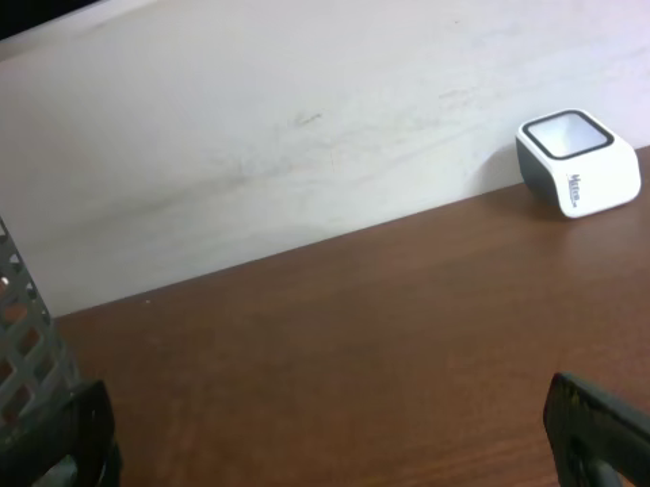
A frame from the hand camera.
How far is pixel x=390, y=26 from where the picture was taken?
53.2 cm
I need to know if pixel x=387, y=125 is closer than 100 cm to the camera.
yes
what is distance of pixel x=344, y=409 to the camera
35.1 cm
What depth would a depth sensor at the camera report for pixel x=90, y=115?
59.2 cm
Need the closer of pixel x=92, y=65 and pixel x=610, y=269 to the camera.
pixel x=610, y=269
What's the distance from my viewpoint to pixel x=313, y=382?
39.1 cm
